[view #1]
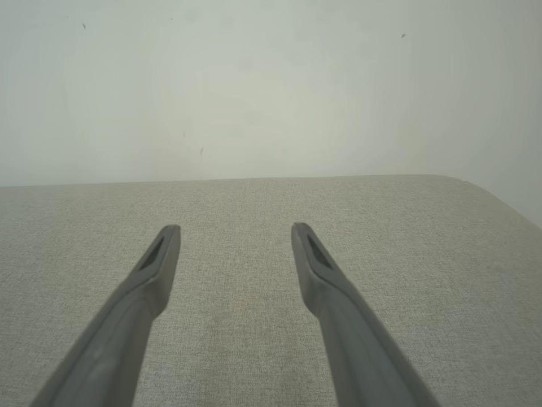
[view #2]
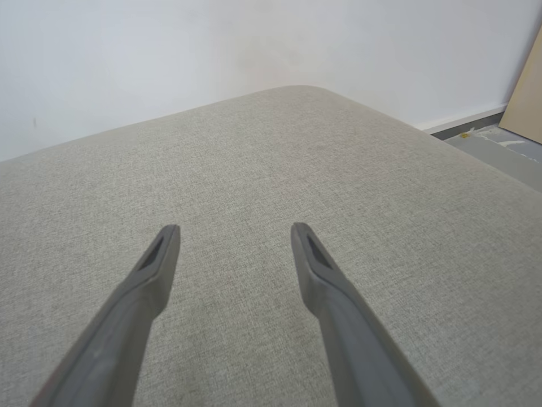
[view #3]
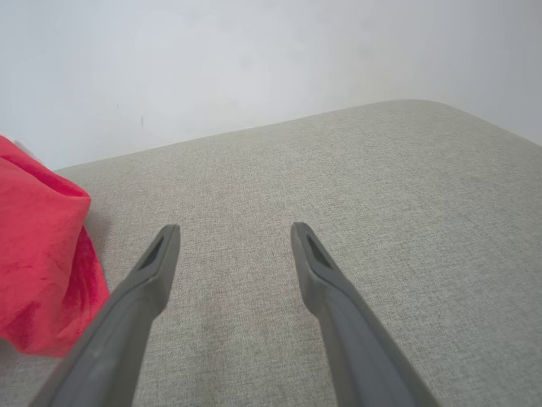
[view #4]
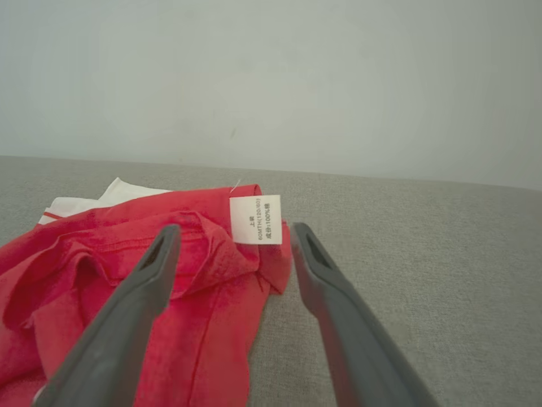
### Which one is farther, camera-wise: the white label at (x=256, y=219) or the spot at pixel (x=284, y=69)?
The spot at pixel (x=284, y=69).

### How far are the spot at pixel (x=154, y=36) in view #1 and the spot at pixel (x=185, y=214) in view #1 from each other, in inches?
14.5 inches.

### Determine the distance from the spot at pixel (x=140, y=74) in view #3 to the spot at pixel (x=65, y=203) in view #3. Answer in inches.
15.6 inches.

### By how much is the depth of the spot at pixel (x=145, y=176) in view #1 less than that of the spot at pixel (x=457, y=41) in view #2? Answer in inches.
4.3 inches.

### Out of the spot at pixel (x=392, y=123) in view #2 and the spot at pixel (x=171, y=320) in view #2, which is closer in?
The spot at pixel (x=171, y=320) in view #2.

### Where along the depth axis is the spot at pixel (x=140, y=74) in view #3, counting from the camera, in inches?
19.1 inches.

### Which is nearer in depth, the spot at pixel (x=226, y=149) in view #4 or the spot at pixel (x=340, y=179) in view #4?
The spot at pixel (x=340, y=179) in view #4.

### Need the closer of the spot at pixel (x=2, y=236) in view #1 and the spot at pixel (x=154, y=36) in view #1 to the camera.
The spot at pixel (x=2, y=236) in view #1.

